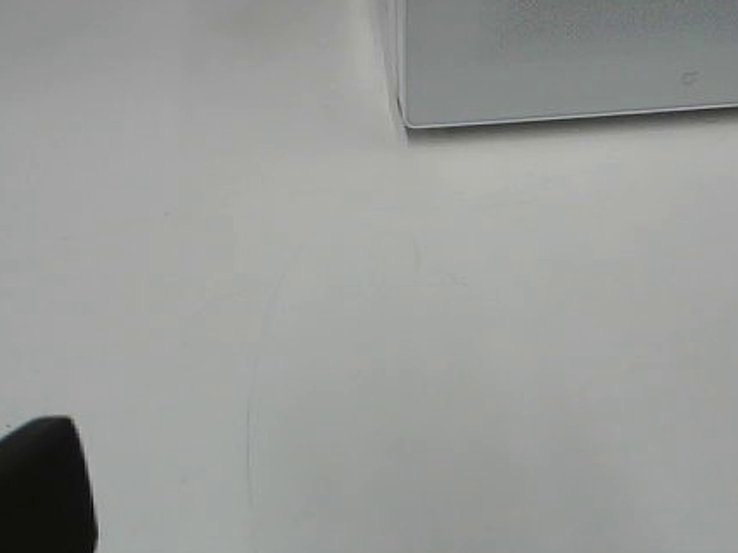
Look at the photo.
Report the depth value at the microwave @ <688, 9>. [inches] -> ~19.2 in.
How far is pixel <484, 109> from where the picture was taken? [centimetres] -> ~53.0 cm.
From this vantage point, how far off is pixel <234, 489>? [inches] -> ~15.7 in.
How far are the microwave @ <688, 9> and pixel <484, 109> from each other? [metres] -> ~0.130 m.
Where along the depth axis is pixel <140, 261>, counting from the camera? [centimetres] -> ~49.4 cm.
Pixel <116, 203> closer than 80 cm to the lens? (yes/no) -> Yes.
